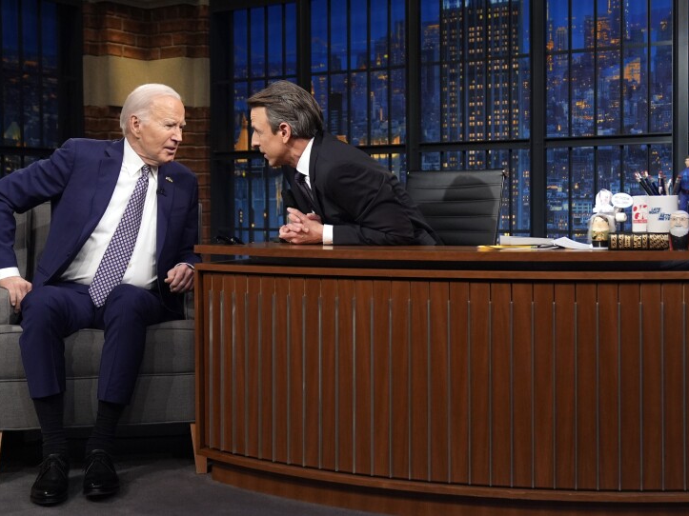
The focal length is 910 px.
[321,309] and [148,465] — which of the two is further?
[148,465]

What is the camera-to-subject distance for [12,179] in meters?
3.09

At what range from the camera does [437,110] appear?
5.57m

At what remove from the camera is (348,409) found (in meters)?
2.66

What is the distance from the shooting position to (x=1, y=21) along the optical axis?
5.57m

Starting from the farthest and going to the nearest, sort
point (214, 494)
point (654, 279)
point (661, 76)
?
point (661, 76), point (214, 494), point (654, 279)

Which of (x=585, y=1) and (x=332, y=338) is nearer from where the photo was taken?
(x=332, y=338)

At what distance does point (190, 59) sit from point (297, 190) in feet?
11.0

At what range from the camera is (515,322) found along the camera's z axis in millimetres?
2475

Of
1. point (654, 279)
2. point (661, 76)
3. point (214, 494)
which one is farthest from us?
point (661, 76)

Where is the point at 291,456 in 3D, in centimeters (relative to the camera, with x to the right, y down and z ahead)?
(-16, 60, 276)

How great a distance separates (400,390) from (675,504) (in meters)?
0.80

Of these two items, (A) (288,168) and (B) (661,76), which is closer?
(A) (288,168)

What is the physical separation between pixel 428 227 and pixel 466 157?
2490mm

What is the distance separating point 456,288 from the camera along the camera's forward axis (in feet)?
8.28

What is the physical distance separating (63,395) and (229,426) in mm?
548

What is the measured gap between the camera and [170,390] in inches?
120

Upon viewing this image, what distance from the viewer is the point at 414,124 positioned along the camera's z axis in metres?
5.54

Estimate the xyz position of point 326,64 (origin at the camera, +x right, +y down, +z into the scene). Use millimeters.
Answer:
(-117, -1257, 5921)

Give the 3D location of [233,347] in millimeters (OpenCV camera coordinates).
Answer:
(-348, 281, 2854)

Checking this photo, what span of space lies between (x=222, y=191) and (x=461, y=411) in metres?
4.00

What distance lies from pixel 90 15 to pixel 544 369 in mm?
4577

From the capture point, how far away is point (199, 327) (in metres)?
2.93
